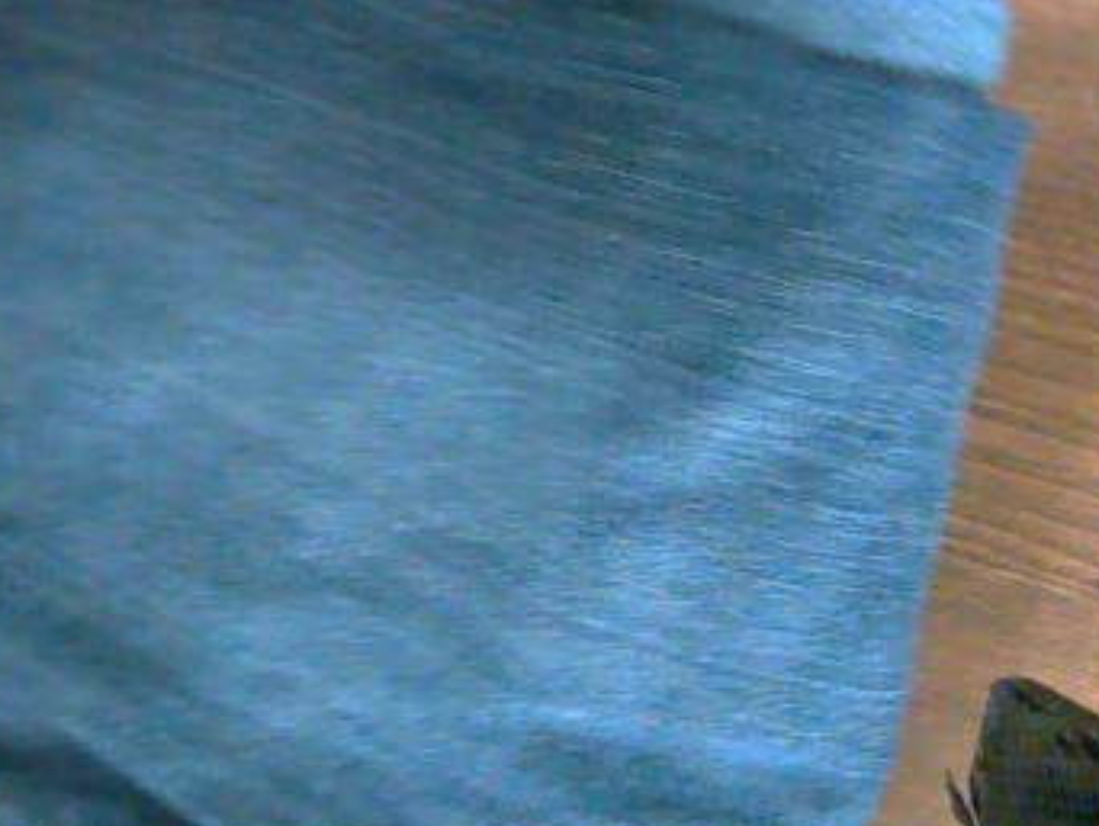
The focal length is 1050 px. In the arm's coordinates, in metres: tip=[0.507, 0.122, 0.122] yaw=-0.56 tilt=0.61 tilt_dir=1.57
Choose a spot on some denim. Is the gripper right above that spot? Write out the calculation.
Denim: pixel (557, 480)
Going straight down, the gripper lands at: (640, 604)
Offset right in the image ~ -0.014 m
Offset up in the image ~ 0.020 m
Image right, in the arm's axes = (cos(yaw), sin(yaw)) = (cos(-0.56), sin(-0.56)) = (0.847, -0.531)
Image up, in the arm's axes = (-sin(yaw), cos(yaw)) = (0.531, 0.847)
Move = offset right * image right + offset up * image up = -0.014 * (0.847, -0.531) + 0.020 * (0.531, 0.847) = (-0.001, 0.024) m
Target = tip + move = (0.507, 0.122) + (-0.001, 0.024) = (0.506, 0.146) m
Distance to move = sqrt((-0.001)**2 + 0.024**2) = 0.024 m
Lined up (within 0.02 m)? 0.024 >= 0.02, so no
